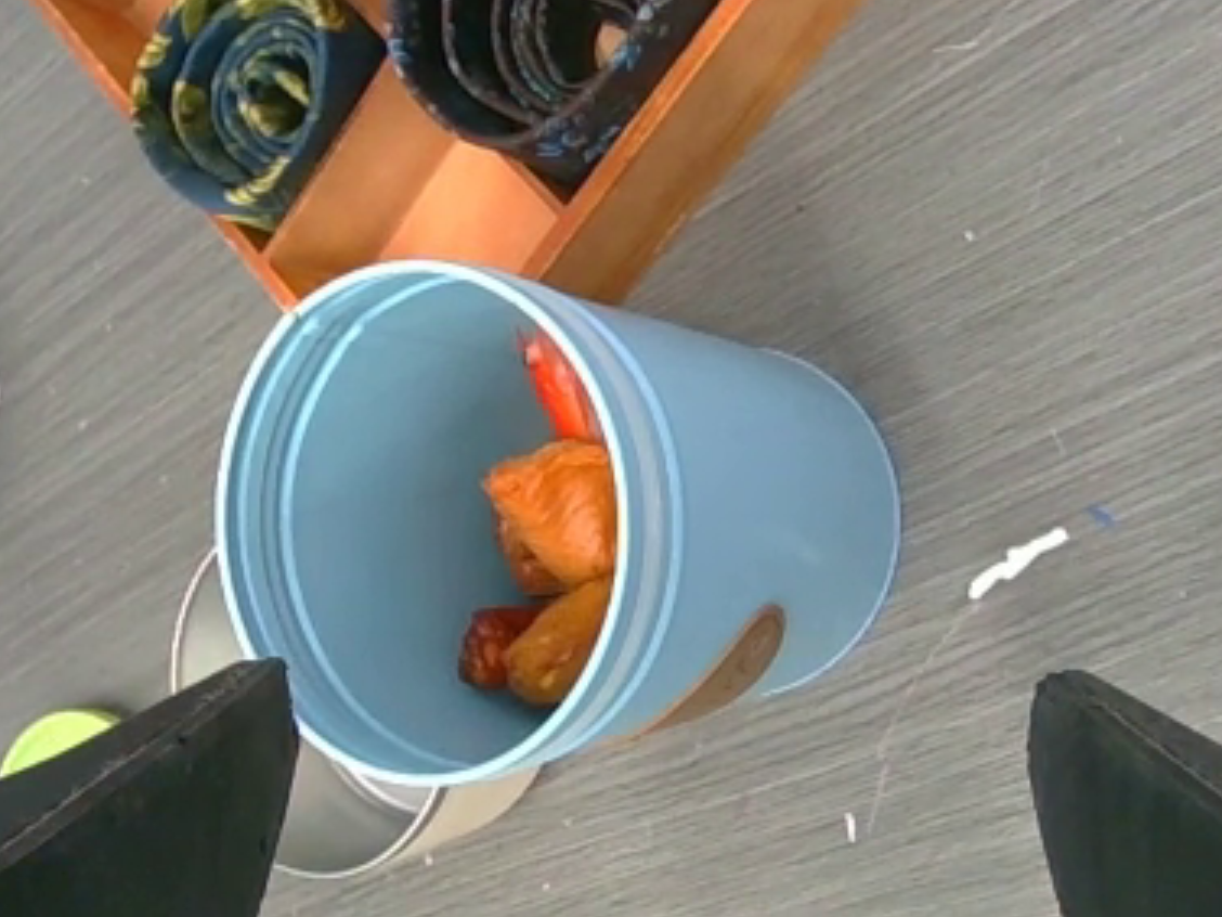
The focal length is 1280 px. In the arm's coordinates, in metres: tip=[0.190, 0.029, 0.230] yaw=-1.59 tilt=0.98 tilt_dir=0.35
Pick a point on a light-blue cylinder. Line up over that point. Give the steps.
Light-blue cylinder: pixel (758, 528)
Where the gripper would land: (1053, 614)
Error right in the picture ~ -0.041 m
Error up in the picture ~ 0.022 m
Picture right, in the arm's axes = (cos(yaw), sin(yaw)) = (cos(-1.59), sin(-1.59)) = (-0.019, -1.000)
Picture up, in the arm's axes = (-sin(yaw), cos(yaw)) = (1.000, -0.019)
Move = error right * picture right + error up * picture up = -0.041 * (-0.019, -1.000) + 0.022 * (1.000, -0.019) = (0.023, 0.041) m
Goal = tip + move = (0.190, 0.029) + (0.023, 0.041) = (0.213, 0.070) m
Length of the move = sqrt(0.023**2 + 0.041**2) = 0.047 m
Lined up already (within 0.02 m)? 0.047 >= 0.02, so no
